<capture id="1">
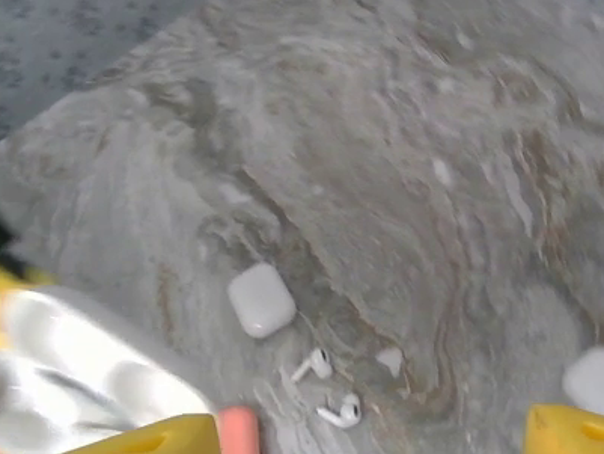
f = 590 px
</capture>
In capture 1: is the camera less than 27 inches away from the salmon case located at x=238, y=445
yes
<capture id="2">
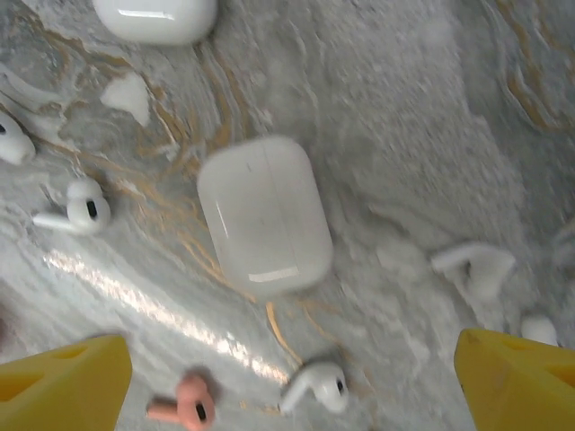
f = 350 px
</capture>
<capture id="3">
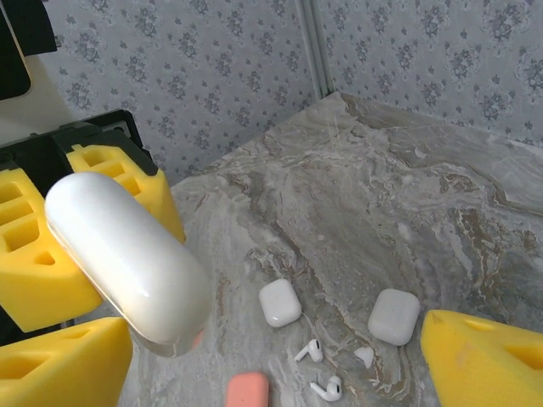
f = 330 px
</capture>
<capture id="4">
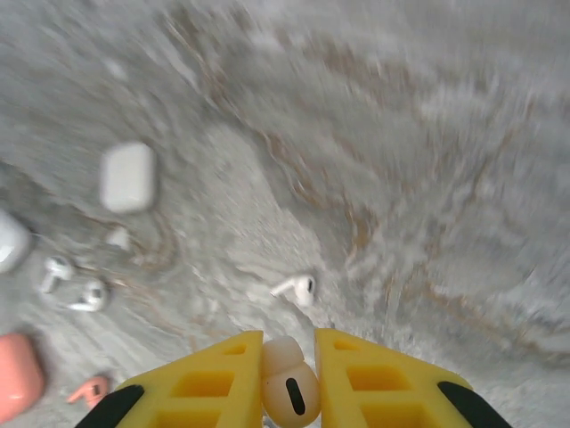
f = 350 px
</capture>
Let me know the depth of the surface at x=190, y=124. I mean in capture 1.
25.2 inches
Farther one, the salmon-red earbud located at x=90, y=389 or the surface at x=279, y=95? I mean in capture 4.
the surface at x=279, y=95
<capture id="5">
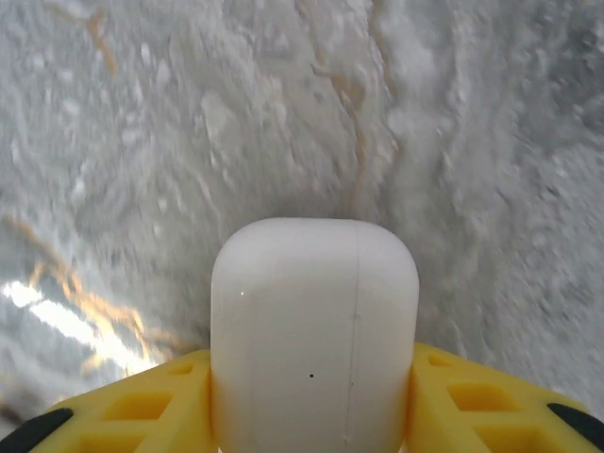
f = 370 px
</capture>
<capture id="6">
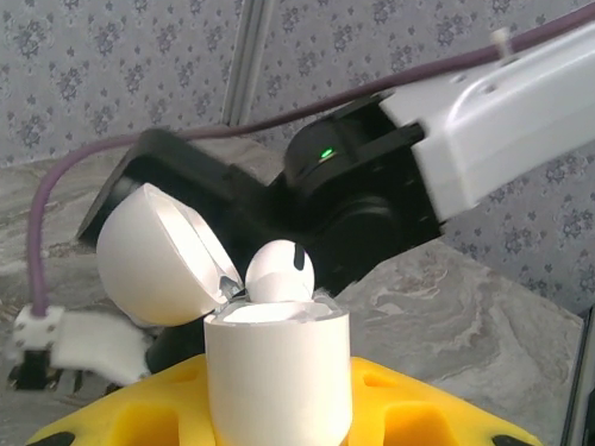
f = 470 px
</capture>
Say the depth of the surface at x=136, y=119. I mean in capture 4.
12.8 inches
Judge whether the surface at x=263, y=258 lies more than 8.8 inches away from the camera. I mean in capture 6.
no
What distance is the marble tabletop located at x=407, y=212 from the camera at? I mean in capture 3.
18.6 inches
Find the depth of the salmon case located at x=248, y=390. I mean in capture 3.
13.0 inches
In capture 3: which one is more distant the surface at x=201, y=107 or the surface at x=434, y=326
the surface at x=201, y=107
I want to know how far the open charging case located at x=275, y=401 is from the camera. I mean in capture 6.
2.4 inches
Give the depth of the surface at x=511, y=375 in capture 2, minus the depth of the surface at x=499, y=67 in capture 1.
-19.6 inches
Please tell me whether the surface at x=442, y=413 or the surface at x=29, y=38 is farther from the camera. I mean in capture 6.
the surface at x=29, y=38
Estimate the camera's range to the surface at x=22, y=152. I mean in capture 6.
25.5 inches
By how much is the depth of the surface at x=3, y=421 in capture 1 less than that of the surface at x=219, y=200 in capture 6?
2.5 inches
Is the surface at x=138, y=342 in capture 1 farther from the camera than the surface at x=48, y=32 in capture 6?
no
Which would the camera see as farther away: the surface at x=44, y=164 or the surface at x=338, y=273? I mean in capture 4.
the surface at x=44, y=164
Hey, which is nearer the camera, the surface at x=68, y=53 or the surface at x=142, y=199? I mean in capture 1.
the surface at x=142, y=199
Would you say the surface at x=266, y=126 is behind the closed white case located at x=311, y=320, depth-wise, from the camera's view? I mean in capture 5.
yes
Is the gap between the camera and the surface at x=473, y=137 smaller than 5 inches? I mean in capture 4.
no
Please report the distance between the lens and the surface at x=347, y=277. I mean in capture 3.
16.5 inches
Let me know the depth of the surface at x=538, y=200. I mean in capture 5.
3.9 inches
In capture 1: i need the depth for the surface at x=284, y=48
26.6 inches
